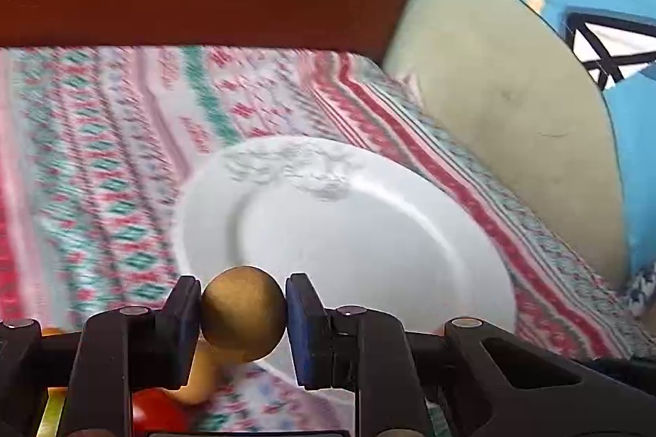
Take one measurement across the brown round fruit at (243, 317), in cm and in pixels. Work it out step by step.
Actual span ≈ 2.7 cm
Edge pixels: (243, 266), (243, 361)
Span in pixels = 361 − 266 = 95 px
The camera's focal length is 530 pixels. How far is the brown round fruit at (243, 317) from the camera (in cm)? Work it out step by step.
Distance = focal length × actual span / span in pixels = 530 × 2.7 / 95 = 15.1 cm
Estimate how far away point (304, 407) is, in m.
0.222
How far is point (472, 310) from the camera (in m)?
0.288
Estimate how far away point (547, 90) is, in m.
0.393
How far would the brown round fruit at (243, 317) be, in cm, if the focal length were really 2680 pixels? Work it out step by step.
Distance = focal length × actual span / span in pixels = 2680 × 2.7 / 95 = 76.2 cm
